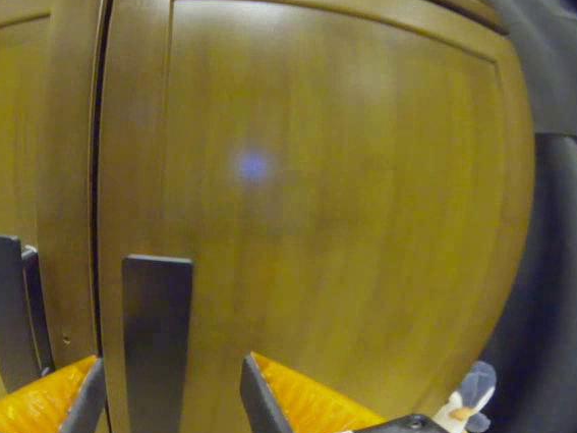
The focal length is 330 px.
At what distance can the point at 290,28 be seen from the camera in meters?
0.144

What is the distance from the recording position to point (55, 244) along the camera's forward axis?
0.460ft

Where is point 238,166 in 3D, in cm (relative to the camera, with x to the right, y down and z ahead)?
(-2.3, -2.7, 15.2)

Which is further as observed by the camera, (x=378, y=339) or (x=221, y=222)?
(x=378, y=339)

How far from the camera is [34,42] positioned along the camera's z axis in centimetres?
11.3

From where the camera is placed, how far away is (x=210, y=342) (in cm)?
16.9

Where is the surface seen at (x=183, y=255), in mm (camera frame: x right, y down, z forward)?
(-52, 22, 155)

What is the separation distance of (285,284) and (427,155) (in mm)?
114

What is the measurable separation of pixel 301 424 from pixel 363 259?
0.105 m

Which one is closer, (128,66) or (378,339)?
(128,66)

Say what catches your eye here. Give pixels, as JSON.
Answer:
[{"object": "small toy", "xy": [469, 395]}]

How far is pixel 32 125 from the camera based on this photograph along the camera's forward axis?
0.408 ft

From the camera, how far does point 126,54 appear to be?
12.9 centimetres

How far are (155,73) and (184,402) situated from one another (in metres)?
0.226

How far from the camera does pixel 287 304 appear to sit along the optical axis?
0.173 metres

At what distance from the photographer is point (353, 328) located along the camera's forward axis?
186mm

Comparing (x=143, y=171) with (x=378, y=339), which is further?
(x=378, y=339)

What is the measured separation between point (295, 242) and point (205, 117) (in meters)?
0.082
